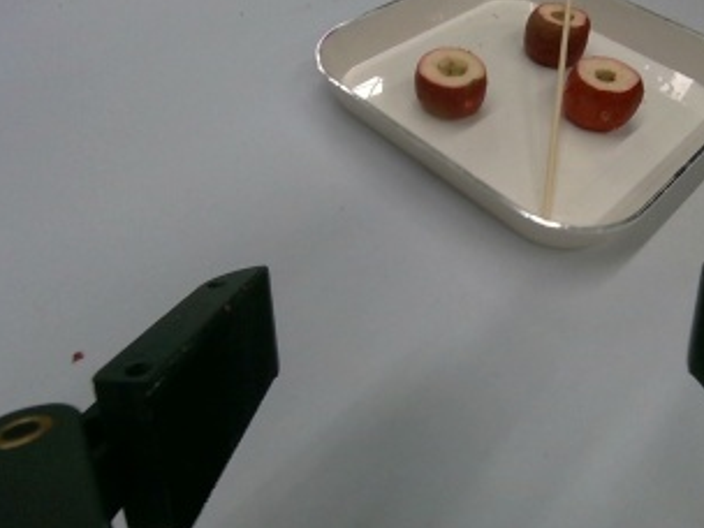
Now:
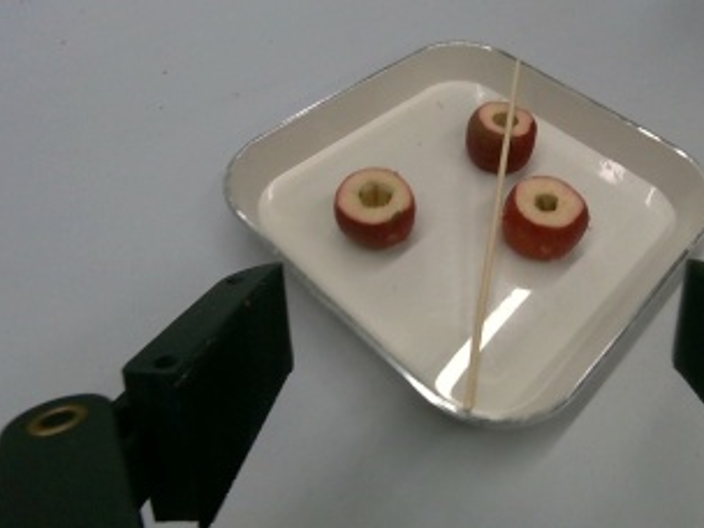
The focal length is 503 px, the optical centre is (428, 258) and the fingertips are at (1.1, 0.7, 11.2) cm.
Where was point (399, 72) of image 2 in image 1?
out of view
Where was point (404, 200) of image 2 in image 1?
[478, 71]
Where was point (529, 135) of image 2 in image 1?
[584, 29]
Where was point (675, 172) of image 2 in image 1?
out of view
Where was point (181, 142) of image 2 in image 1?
[265, 38]
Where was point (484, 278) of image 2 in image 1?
[550, 143]
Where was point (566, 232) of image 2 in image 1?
[624, 99]
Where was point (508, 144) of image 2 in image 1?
[567, 35]
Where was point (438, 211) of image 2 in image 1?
[504, 94]
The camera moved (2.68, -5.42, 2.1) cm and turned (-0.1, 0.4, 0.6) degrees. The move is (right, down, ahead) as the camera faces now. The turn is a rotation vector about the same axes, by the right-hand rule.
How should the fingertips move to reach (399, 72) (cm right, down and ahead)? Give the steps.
Match in image 1: out of view, so can't triangulate
Depth ≈ 23.3 cm
Right of the camera = (x - centre x) · depth / focal length = (399 - 428) · 23.3 / 503 = -1.3 cm
Down from the camera = (y - centre y) · depth / focal length = (72 - 258) · 23.3 / 503 = -8.6 cm
Offset = (right, down, depth) - fingertips = (-1.3, -8.6, 23.3) - (1.1, 0.7, 11.2) = (-2.4, -9.3, 12.1) cm
Between the fingers? no
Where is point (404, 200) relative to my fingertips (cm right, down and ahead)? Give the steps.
Match in image 1: (478, 71)
Lens distortion: small
Corrected for the turn = (478, 71) rotated by (0.1, -0.4, -0.6) degrees = (473, 70)
Disparity in y = 70 - 200 = -130 px
Pixels from centre = 70 - 258 = -188 px
Depth = (focal length · move down - pixels from centre · move ahead) / disparity = (503 · (-5.42) - (-188) · 2.1) / (-130) = (-2726.26 - (-394.8)) / (-130) = -2331.46 / (-130) = 17.9 cm
Right of the camera = (x - centre x) · depth / focal length = (404 - 428) · 17.9 / 503 = -0.9 cm
Down from the camera = (y - centre y) · depth / focal length = (200 - 258) · 17.9 / 503 = -2.1 cm
Offset = (right, down, depth) - fingertips = (-0.9, -2.1, 17.9) - (1.1, 0.7, 11.2) = (-2.0, -2.8, 6.7) cm
Between the fingers? no
